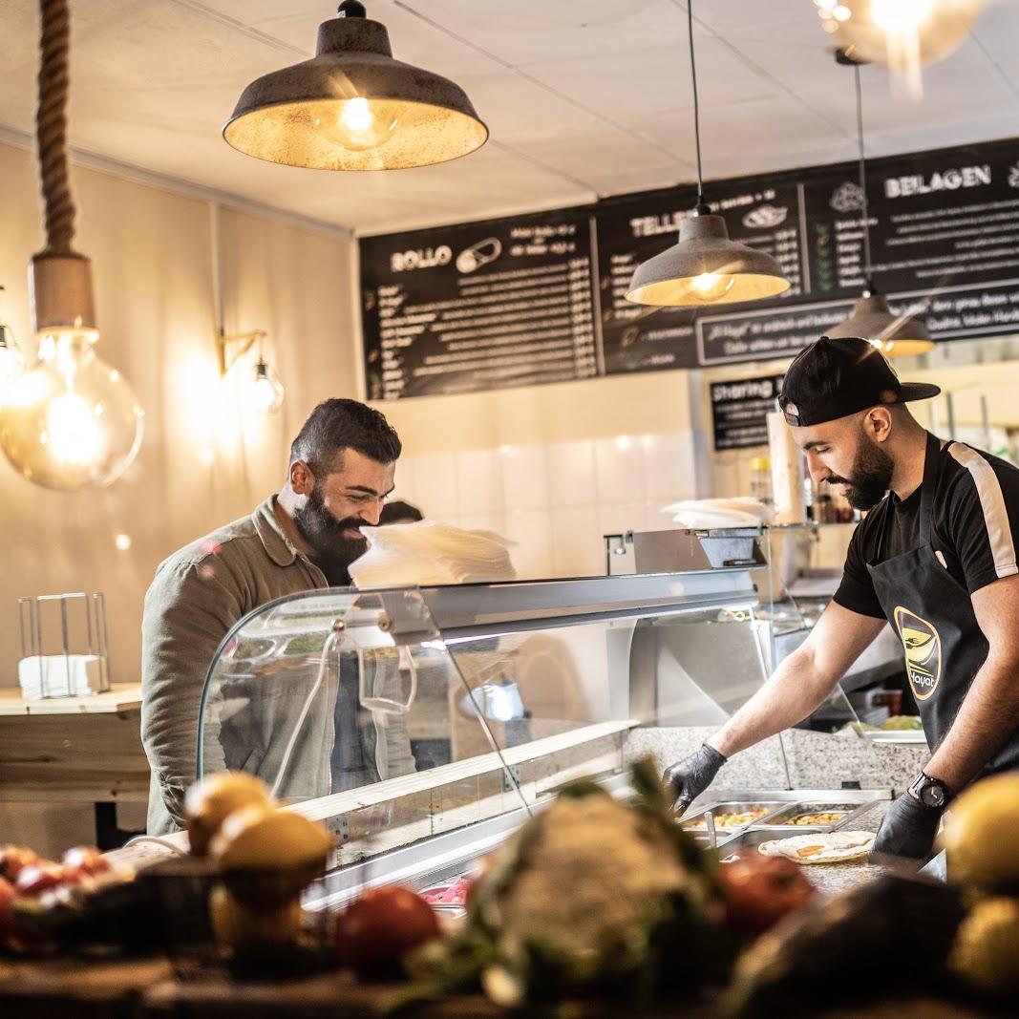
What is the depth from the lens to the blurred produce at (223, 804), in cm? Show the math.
Edge pixels: (189, 850), (267, 787)
True size parallel to the image plane ≈ 10.6 cm
Size in pixels = √((267 − 189)² + (850 − 787)²) = 100 px
Focal length ≈ 1360 px
Distance = focal length × true size ÷ size in pixels = 1360 × 10.6 ÷ 100 = 144.2 cm
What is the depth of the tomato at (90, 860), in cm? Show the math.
Edge pixels: (67, 851), (110, 871)
True size parallel to the image plane ≈ 5.7 cm
Size in pixels = √((110 − 67)² + (871 − 851)²) = 47 px
Distance = focal length × true size ÷ size in pixels = 1360 × 5.7 ÷ 47 = 164.9 cm
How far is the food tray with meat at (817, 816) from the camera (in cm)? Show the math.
Edge pixels: (757, 826), (878, 801)
True size parallel to the image plane ≈ 29.2 cm
Size in pixels = √((878 − 757)² + (826 − 801)²) = 124 px
Distance = focal length × true size ÷ size in pixels = 1360 × 29.2 ÷ 124 = 320.3 cm
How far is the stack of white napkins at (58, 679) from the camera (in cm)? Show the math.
Edge pixels: (18, 679), (107, 672)
True size parallel to the image plane ≈ 30.7 cm
Size in pixels = √((107 − 18)² + (679 − 672)²) = 89 px
Distance = focal length × true size ÷ size in pixels = 1360 × 30.7 ÷ 89 = 469.1 cm
